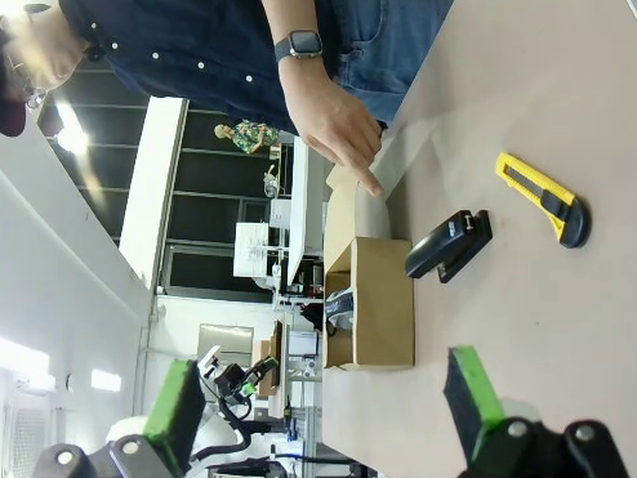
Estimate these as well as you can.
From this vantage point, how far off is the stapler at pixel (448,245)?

0.47 m

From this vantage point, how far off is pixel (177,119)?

6.45 m

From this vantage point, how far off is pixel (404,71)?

0.79 m

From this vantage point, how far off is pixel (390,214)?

0.79 m

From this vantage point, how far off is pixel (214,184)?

6.67 m

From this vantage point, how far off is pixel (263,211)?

6.74 m

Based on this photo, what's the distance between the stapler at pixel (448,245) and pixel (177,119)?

6.60 m

